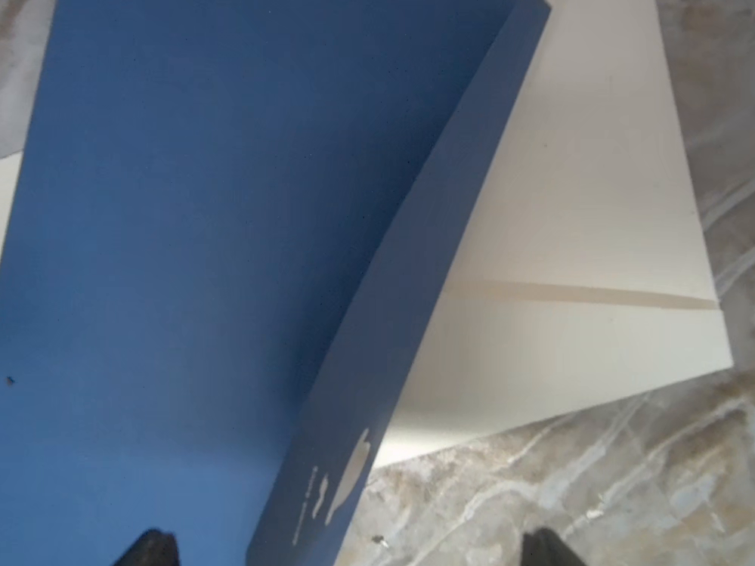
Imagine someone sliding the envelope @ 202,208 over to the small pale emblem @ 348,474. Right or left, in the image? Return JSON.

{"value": "right"}

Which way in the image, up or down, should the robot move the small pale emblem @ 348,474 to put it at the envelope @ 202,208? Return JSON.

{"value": "up"}

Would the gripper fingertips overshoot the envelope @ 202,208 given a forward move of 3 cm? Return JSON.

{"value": false}

